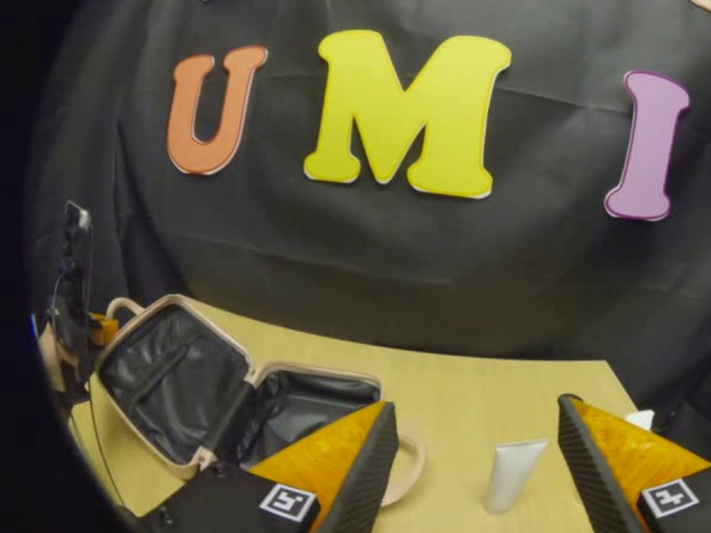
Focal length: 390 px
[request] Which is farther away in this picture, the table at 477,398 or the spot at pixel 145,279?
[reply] spot at pixel 145,279
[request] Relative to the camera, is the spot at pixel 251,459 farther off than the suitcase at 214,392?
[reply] no
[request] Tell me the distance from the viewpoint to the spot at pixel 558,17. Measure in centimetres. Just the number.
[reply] 52.9
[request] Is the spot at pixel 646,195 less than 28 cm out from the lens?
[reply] no
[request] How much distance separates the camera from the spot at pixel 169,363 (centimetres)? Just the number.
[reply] 64.0
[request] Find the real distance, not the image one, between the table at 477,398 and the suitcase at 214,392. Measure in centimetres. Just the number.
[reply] 47.4
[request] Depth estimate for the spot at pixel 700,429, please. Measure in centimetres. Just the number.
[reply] 70.1
